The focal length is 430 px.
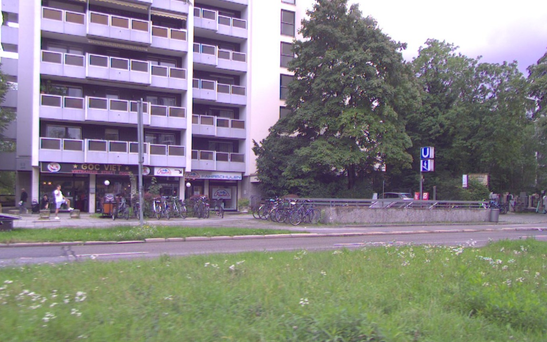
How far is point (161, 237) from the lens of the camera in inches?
553

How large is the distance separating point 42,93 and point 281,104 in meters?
20.0

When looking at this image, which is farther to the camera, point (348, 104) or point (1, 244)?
point (348, 104)

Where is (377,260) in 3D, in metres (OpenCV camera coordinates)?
(1.84, 1.54, 7.86)

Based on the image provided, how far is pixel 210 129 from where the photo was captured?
35373 mm

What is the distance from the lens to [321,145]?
2859 cm

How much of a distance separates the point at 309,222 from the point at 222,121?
18.7m

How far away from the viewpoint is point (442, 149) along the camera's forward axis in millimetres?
43897

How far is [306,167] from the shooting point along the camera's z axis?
28.7 meters

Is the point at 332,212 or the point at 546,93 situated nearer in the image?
the point at 332,212

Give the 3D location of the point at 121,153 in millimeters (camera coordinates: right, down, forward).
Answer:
(-10596, -1199, 29179)

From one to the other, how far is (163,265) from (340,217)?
49.3ft

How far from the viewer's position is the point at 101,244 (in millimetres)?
11753

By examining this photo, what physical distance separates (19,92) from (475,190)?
40.9 m

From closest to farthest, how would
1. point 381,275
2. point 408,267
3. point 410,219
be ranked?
point 381,275
point 408,267
point 410,219

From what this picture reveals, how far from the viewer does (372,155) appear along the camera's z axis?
34.5m

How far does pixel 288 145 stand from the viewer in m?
31.2

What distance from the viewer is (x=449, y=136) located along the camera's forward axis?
44.2 m

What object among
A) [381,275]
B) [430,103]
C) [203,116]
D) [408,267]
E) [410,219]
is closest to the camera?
[381,275]

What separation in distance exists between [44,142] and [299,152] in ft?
55.8

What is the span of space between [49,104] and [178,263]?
83.1 feet

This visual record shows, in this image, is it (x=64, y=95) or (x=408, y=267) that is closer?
(x=408, y=267)

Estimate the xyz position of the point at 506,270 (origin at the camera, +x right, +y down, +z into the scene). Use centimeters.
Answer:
(375, 157, 735)
